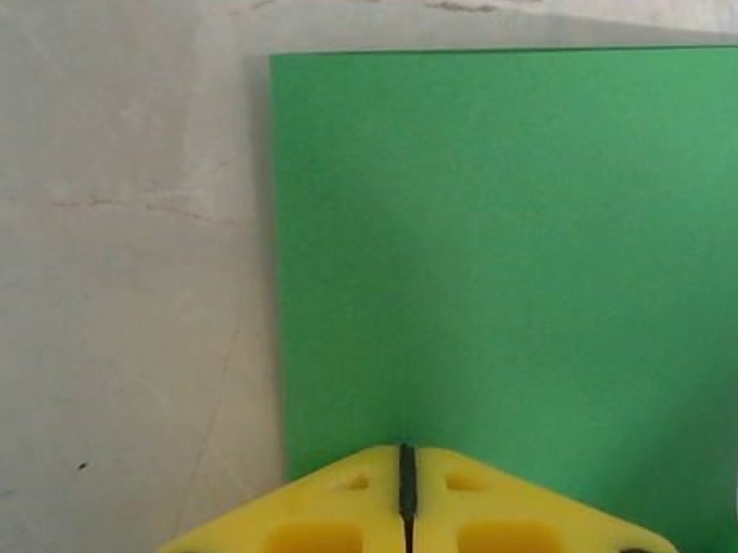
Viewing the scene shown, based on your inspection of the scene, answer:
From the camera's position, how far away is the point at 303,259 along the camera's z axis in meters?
0.08

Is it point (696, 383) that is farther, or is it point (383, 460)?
point (696, 383)

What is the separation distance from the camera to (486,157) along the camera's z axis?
86 mm

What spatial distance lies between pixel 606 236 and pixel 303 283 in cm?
4.9

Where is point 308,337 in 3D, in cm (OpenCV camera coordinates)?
(-0.8, 0.8, 8.4)

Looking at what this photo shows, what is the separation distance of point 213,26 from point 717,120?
0.08 m

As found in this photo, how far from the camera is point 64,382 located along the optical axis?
0.240 feet

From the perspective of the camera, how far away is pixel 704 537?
5.32 inches

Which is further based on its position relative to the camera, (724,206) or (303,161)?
(724,206)

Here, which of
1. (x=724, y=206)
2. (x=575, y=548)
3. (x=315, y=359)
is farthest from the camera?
(x=724, y=206)

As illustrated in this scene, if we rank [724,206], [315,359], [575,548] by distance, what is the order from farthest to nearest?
1. [724,206]
2. [315,359]
3. [575,548]

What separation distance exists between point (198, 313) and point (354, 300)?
0.064ft

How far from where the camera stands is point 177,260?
75mm

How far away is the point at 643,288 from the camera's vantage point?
0.347ft

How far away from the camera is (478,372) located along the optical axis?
0.10 m

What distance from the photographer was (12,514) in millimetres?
75

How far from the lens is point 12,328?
2.73 inches

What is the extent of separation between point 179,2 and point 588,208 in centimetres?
6.3

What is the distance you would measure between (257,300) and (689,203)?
0.243 ft

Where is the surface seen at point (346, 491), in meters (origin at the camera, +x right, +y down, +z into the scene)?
(-0.003, 0.026, 0.078)

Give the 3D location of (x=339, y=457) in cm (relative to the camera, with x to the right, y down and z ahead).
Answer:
(-0.4, 2.5, 9.1)

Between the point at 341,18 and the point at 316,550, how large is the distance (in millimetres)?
61
